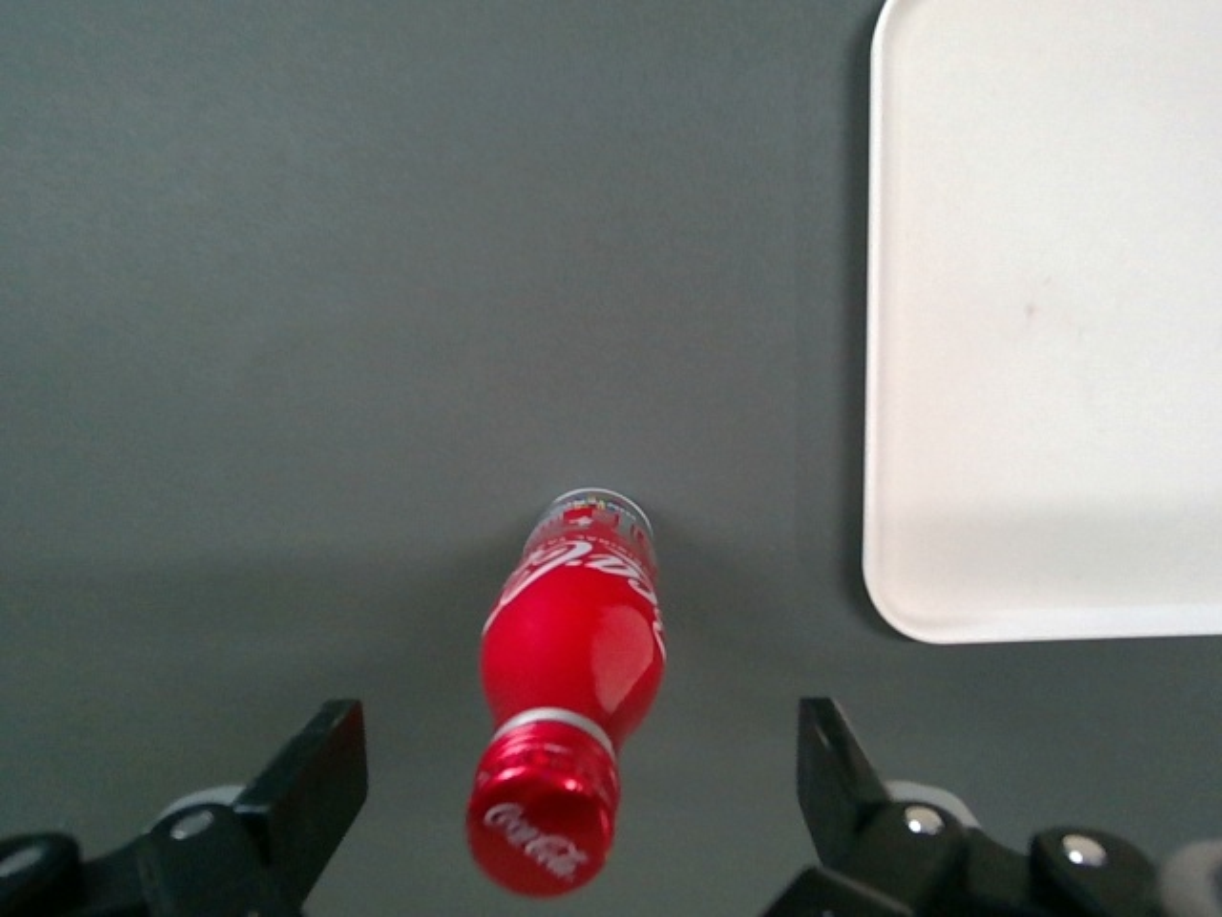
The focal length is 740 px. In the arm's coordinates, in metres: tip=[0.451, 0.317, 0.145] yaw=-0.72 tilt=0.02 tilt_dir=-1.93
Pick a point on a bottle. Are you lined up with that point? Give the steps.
Bottle: pixel (569, 694)
Where the gripper would land: (573, 712)
Error right in the picture ≈ -0.001 m
Error up in the picture ≈ 0.001 m
Picture right, in the arm's axes = (cos(yaw), sin(yaw)) = (cos(-0.72), sin(-0.72)) = (0.752, -0.659)
Picture up, in the arm's axes = (-sin(yaw), cos(yaw)) = (0.659, 0.752)
Move = error right × picture right + error up × picture up = -0.001 × (0.752, -0.659) + 0.001 × (0.659, 0.752) = (0.000, 0.001) m
New position = tip + move = (0.451, 0.317) + (0.000, 0.001) = (0.451, 0.318) m
Length of the move = √(0.000² + 0.001²) = 0.001 m
Lined up (within 0.02 m)? 0.001 < 0.02, so yes
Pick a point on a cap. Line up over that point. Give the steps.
Cap: pixel (543, 824)
Where the gripper would land: (573, 712)
Error right in the picture ≈ -0.004 m
Error up in the picture ≈ -0.009 m
Picture right, in the arm's axes = (cos(yaw), sin(yaw)) = (cos(-0.72), sin(-0.72)) = (0.752, -0.659)
Picture up, in the arm's axes = (-sin(yaw), cos(yaw)) = (0.659, 0.752)
Move = error right × picture right + error up × picture up = -0.004 × (0.752, -0.659) + (-0.009) × (0.659, 0.752) = (-0.009, -0.004) m
New position = tip + move = (0.451, 0.317) + (-0.009, -0.004) = (0.442, 0.313) m
Length of the move = √((-0.009)² + (-0.004)²) = 0.010 m
Already lined up (within 0.02 m)? 0.010 < 0.02, so yes
